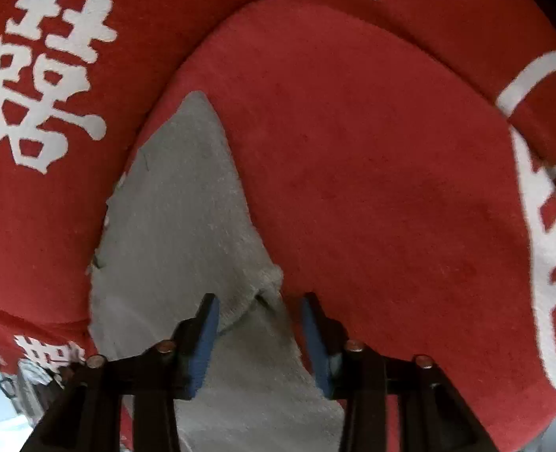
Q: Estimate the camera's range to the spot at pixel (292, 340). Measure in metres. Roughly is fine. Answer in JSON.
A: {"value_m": 0.13}
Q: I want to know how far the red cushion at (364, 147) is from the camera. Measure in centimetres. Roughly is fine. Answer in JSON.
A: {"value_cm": 12}
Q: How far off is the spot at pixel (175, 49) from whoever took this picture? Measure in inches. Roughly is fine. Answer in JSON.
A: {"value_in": 7}
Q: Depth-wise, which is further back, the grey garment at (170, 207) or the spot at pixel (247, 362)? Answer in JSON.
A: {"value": "grey garment at (170, 207)"}
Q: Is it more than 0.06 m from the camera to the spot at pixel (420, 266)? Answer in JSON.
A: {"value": true}
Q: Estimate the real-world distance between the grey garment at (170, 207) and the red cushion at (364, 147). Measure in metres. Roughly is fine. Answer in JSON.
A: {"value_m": 0.15}
